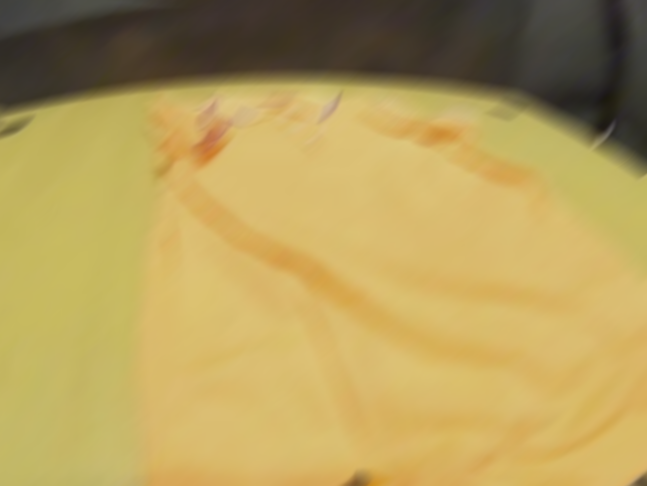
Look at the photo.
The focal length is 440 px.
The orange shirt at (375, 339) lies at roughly 222 mm from the camera.
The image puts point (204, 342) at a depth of 208 mm.
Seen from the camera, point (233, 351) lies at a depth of 206 mm.
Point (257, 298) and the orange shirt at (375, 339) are 72 mm apart.
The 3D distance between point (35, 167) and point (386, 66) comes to 706 mm.
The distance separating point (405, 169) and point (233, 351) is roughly 277 mm.
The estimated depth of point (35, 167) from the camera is 392 mm.
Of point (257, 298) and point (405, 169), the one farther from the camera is point (405, 169).
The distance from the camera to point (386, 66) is 829 mm.
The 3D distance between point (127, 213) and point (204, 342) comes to 165 mm.
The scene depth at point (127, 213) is 312 mm.
